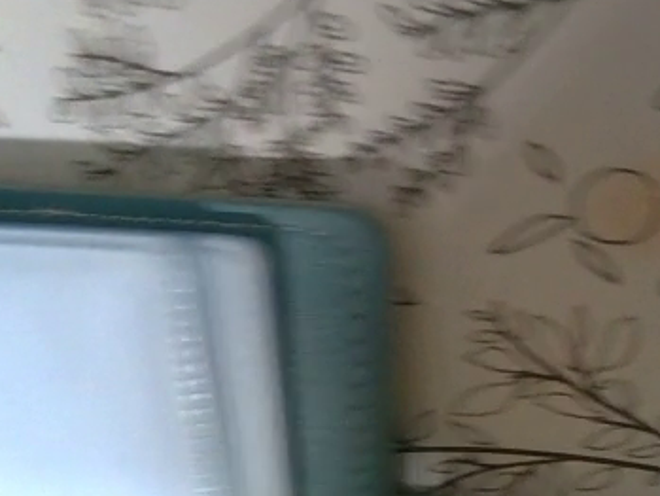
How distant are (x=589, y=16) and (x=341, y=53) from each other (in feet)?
0.086

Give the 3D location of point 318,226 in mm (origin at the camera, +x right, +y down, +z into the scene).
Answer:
(-1, -3, 88)

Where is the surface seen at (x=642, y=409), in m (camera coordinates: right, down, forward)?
(0.038, 0.020, 0.085)

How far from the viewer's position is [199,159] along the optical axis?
0.298ft

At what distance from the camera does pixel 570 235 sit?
8.0 cm

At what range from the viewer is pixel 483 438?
0.093 meters

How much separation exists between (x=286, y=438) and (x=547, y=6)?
62 mm

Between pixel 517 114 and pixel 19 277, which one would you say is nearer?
pixel 517 114

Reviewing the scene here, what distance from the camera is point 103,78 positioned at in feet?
0.297

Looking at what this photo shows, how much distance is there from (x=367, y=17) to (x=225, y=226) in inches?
1.17

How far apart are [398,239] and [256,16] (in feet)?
0.096

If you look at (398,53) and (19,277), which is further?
(19,277)

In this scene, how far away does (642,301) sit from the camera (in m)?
0.081

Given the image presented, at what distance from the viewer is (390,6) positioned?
7.8 cm

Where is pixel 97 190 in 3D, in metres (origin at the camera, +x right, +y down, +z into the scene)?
(-0.029, -0.007, 0.096)

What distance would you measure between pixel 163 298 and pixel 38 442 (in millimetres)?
32

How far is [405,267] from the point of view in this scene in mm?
88

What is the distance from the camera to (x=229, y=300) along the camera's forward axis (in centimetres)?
9.3

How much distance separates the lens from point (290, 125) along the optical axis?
8.6 cm

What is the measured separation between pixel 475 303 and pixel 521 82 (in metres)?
0.026
